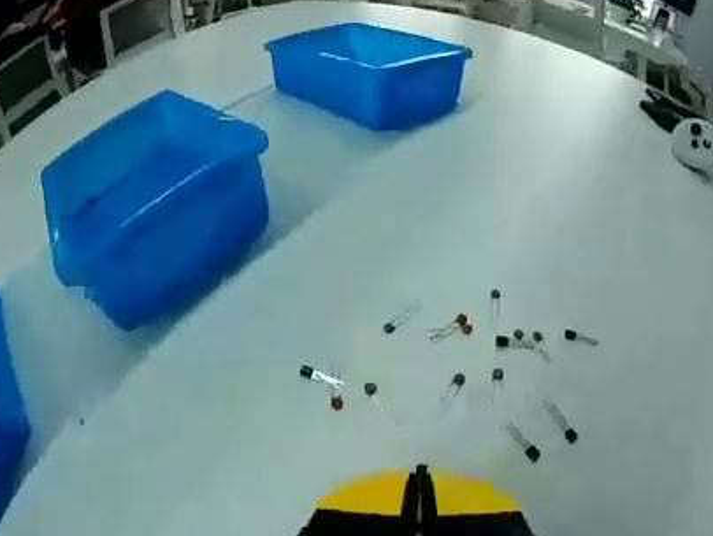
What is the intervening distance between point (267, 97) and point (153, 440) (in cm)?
32.8

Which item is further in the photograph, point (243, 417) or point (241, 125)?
point (241, 125)

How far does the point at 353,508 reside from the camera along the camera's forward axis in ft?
0.260

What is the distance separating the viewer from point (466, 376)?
0.148 m

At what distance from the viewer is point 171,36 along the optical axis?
1.620 m

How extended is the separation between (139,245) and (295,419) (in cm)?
10.5

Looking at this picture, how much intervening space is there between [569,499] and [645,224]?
8.34 inches

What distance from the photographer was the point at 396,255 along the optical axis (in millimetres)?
195

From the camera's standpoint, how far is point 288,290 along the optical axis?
183 mm

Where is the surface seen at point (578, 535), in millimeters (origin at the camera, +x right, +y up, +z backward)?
(84, -104, -97)

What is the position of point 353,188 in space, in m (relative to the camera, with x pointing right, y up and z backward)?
(-0.002, 0.051, -0.235)

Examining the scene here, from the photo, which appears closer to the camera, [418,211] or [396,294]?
[396,294]

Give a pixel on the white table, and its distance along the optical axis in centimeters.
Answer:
(592, 218), 21.4 centimeters

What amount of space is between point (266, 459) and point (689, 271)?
285 millimetres

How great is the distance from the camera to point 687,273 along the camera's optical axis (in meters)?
0.181

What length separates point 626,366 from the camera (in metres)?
0.143

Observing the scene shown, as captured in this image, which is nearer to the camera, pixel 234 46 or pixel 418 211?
pixel 418 211

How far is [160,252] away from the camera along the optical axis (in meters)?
0.163
